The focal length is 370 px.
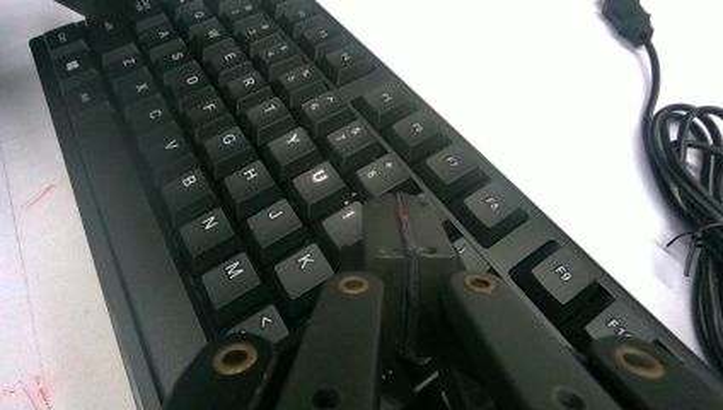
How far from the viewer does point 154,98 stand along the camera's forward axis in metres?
0.147

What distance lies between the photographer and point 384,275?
0.074 metres

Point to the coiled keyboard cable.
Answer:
(693, 161)

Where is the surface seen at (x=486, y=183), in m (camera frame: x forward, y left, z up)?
(0.121, -0.041, 0.007)

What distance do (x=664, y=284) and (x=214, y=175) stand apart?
16.0cm

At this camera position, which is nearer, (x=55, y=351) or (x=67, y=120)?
(x=55, y=351)

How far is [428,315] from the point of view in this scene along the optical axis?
0.246 feet

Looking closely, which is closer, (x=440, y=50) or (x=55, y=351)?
(x=55, y=351)

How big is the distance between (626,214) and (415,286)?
0.372 ft

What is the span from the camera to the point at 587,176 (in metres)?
0.150

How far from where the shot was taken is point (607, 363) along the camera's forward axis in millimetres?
52

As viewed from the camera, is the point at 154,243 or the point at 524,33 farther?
the point at 524,33

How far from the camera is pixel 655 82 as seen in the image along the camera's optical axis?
171 millimetres

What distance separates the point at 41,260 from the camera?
5.19 inches

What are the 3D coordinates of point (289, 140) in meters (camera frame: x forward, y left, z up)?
(0.132, 0.025, 0.022)

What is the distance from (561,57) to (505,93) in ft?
0.141

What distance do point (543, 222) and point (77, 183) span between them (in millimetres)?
160

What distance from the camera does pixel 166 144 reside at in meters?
0.134
